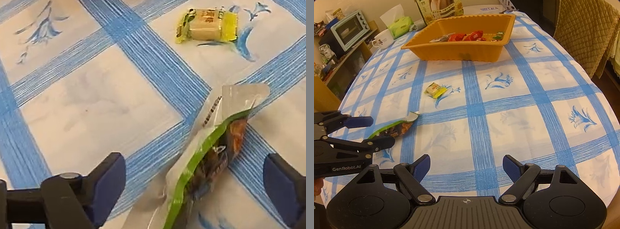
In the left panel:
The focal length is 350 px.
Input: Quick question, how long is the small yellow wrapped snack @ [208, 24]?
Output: I'd say 4.6 cm.
